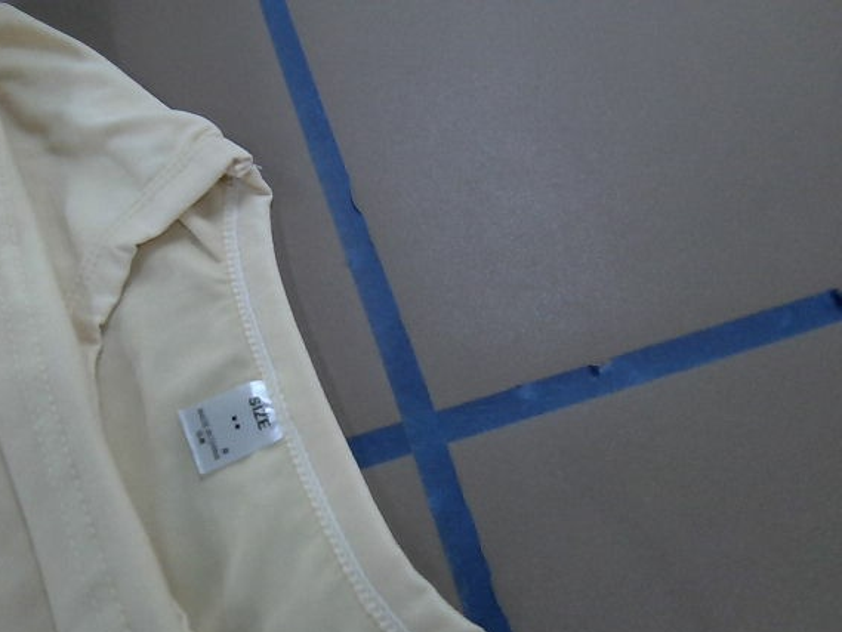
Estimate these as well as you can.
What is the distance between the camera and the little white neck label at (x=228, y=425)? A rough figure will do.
20 cm.
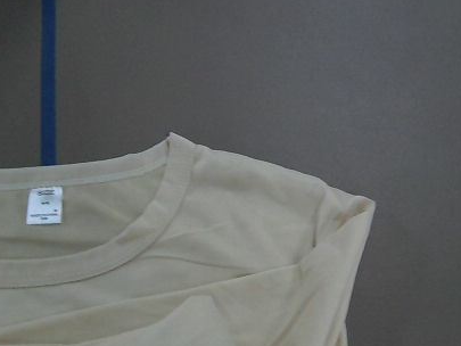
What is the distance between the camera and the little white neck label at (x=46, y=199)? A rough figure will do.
34 cm.
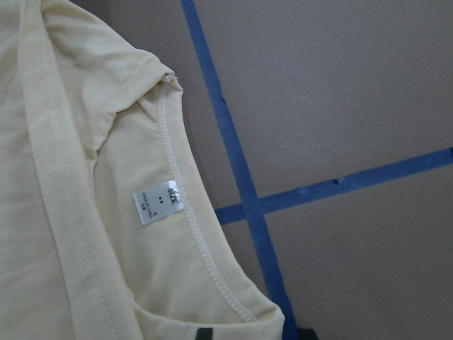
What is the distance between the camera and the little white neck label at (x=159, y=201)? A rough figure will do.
19 cm.
